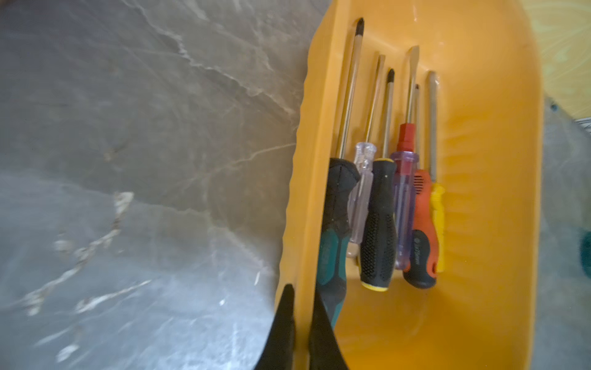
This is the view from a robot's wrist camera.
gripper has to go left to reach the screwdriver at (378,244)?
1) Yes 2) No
2
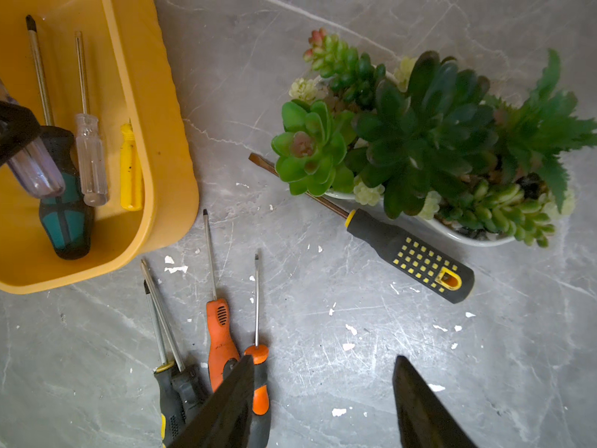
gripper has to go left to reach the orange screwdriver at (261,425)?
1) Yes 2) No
1
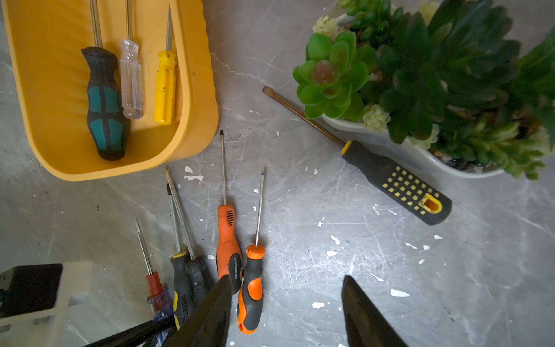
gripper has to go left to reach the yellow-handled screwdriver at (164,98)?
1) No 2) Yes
2
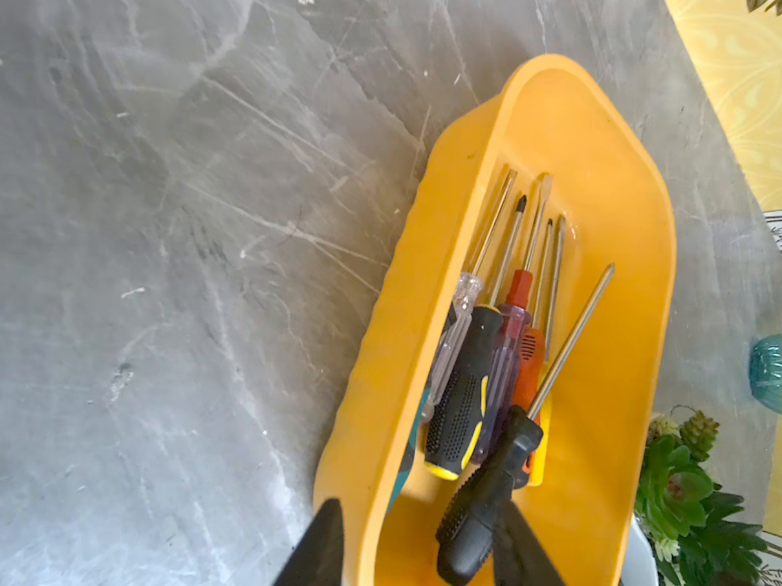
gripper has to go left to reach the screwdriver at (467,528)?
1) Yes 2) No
2
